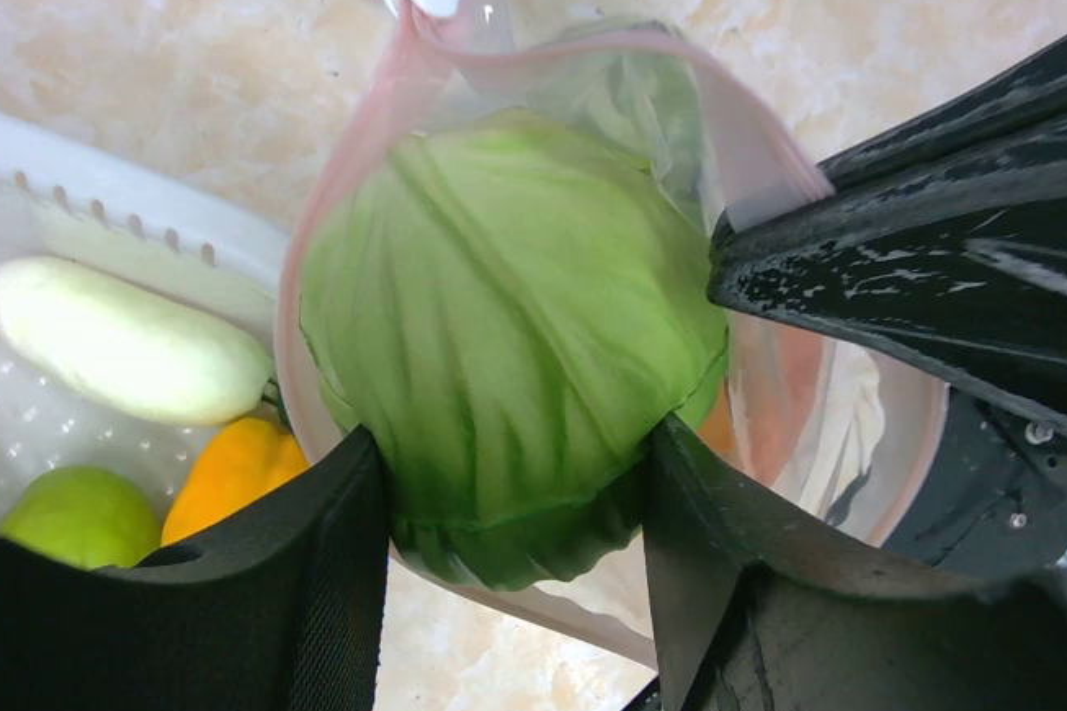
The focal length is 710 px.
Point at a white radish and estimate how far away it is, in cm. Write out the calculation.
Position in the image: (149, 355)
Opposite edges: (100, 403), (143, 290)
Size in pixels = √((143 − 100)² + (403 − 290)²) = 121 px
Physical size ≈ 5.1 cm
Depth = focal length × physical size / size in pixels = 710 × 5.1 / 121 = 29.9 cm
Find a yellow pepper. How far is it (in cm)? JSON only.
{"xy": [250, 460], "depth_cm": 29.4}
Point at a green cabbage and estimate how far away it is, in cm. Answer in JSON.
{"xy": [515, 330], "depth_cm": 11.8}
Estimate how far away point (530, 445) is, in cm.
11.6
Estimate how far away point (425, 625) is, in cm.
9.1
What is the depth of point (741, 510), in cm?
8.4
